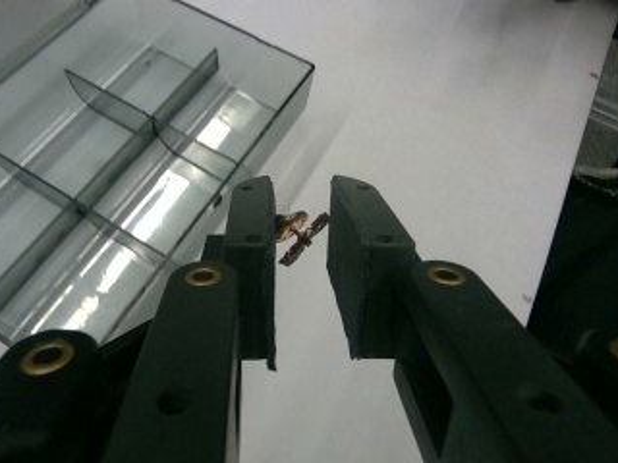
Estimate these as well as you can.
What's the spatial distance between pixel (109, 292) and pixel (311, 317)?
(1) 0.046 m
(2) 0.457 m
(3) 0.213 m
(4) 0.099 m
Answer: (4) 0.099 m
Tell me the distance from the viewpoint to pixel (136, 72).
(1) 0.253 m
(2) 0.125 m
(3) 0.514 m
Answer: (1) 0.253 m
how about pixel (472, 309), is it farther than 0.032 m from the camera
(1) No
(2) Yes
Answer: (2) Yes
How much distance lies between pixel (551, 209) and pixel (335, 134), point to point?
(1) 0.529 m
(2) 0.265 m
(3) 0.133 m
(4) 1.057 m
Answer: (3) 0.133 m
